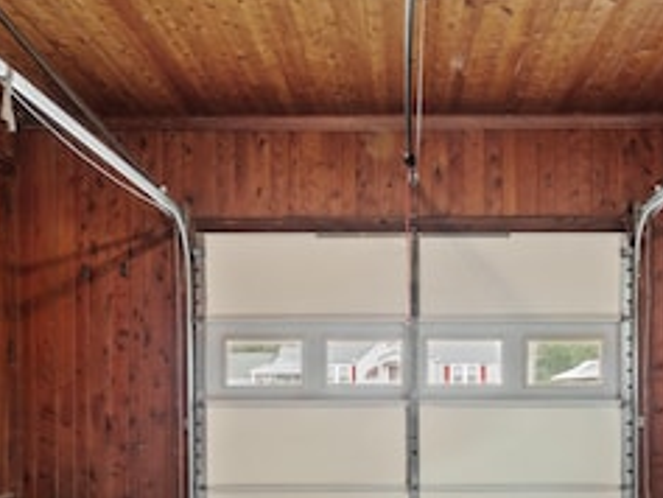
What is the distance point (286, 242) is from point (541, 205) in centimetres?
177

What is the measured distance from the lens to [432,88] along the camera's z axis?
4912mm

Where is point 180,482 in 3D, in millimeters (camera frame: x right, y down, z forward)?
(-1025, 1624, 5081)

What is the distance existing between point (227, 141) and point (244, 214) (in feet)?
1.71

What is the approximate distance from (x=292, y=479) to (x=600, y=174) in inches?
117

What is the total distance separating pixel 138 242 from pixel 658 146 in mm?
3655

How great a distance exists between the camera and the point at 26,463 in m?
5.24

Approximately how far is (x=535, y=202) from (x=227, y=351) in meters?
2.35

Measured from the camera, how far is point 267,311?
5172mm

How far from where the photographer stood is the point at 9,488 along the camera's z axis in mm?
5143

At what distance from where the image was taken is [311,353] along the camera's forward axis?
16.7ft

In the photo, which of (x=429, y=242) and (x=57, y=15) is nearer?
(x=57, y=15)

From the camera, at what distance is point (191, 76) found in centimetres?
491

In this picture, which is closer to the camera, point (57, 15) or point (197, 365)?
point (57, 15)

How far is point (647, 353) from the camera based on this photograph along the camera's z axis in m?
4.91

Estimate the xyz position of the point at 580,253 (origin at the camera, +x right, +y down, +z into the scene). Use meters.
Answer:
(1.71, 0.04, 5.00)

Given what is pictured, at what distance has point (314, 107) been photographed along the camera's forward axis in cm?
531

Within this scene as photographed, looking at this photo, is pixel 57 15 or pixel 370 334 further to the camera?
pixel 370 334

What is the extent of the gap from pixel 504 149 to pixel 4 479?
13.3 ft

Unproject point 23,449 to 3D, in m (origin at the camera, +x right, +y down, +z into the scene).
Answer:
(-2.10, 1.41, 5.26)

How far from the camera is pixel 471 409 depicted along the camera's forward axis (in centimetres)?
490
